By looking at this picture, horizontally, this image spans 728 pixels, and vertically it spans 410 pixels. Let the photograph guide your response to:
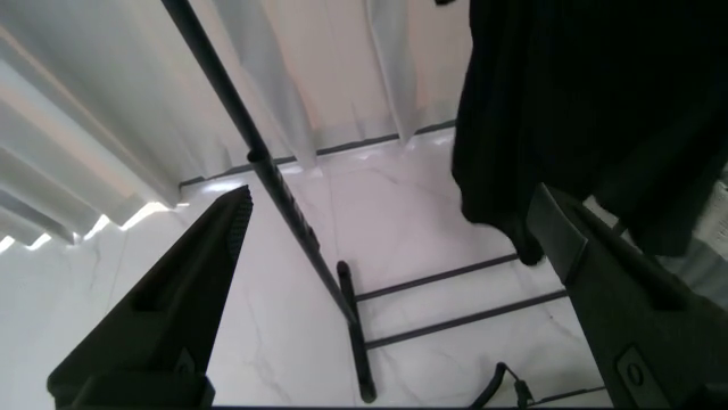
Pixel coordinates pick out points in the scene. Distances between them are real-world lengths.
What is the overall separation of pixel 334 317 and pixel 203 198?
0.75 m

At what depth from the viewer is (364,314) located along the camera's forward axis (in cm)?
109.6

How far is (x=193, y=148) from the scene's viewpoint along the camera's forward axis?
1379 mm

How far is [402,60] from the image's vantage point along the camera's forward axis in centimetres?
121.1

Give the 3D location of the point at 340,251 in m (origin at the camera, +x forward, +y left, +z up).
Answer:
(1.227, 0.074, -0.145)

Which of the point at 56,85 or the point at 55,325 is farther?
the point at 55,325

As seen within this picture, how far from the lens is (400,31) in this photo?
1142 millimetres

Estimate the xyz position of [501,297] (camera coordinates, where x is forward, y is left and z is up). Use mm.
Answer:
(1060, -399, -261)

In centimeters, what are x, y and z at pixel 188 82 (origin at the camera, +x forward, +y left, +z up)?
(117.2, 56.3, 40.3)

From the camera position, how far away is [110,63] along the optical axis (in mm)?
1074

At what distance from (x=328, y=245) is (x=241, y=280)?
1.016 feet

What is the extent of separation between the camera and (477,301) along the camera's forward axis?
106.7 cm

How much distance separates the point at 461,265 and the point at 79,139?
1.25 m

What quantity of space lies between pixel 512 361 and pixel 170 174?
4.430 feet

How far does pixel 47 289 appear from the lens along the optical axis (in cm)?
131.9

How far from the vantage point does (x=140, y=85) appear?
1150mm

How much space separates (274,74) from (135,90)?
0.45m

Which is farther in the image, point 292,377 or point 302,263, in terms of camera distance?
point 302,263

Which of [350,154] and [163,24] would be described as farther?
[350,154]

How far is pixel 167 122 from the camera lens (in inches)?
50.23

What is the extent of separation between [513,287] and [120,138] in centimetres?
133.7
